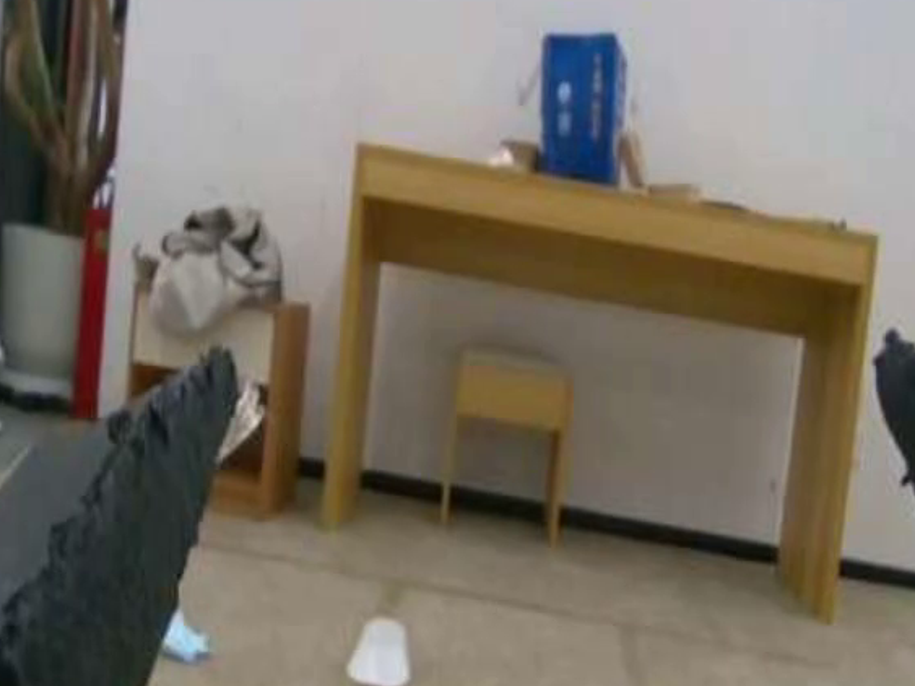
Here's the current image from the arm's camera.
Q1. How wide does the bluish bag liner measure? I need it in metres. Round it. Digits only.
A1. 0.2

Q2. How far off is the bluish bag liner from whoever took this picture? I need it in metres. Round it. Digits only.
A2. 2.1

